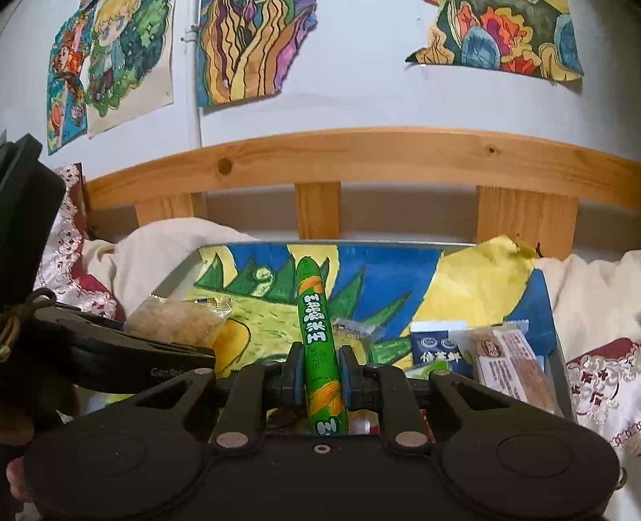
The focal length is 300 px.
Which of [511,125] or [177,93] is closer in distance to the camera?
[511,125]

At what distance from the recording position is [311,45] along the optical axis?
1.036ft

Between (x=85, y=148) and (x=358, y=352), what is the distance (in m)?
0.662

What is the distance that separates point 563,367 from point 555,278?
116mm

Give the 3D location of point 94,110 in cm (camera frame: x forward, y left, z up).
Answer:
(43.4, 45.3, 31.1)

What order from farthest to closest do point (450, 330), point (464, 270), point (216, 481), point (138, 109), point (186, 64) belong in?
point (138, 109)
point (186, 64)
point (464, 270)
point (450, 330)
point (216, 481)

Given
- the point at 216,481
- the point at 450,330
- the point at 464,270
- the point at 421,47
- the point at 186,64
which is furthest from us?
the point at 186,64

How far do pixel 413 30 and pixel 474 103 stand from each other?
115 mm

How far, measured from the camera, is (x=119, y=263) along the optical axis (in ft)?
1.057

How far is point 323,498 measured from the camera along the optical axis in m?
0.039

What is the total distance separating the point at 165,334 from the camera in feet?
0.655

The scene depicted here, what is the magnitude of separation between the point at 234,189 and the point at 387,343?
0.248 metres

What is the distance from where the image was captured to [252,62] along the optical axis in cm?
34.1

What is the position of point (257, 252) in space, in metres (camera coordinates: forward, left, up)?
(0.329, 0.068, 0.009)

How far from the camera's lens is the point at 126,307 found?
289mm

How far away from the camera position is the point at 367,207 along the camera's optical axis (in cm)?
31.2

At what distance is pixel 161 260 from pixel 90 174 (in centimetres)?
38.0

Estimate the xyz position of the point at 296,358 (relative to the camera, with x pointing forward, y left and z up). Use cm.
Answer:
(11.4, 0.9, -3.8)

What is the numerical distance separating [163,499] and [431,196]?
30.9 cm

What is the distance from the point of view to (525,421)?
5.2cm

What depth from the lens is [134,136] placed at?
1.411 ft

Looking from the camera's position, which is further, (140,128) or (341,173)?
(140,128)

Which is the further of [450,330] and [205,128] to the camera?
[205,128]
